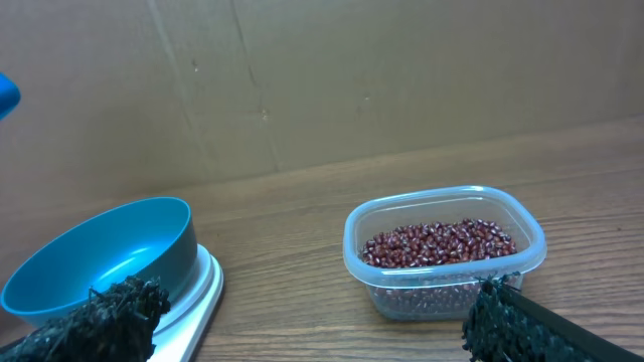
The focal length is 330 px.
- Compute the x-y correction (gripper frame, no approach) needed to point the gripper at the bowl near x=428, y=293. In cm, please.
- Right by 8.4 centimetres / down by 11.3 centimetres
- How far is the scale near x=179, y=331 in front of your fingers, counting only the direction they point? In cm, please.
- 14.5 centimetres
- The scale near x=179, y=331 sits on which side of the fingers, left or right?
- Left
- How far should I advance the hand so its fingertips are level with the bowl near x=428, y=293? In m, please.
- 0.121 metres
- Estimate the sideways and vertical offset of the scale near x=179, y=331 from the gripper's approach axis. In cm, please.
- Left by 13.2 centimetres / down by 18.5 centimetres
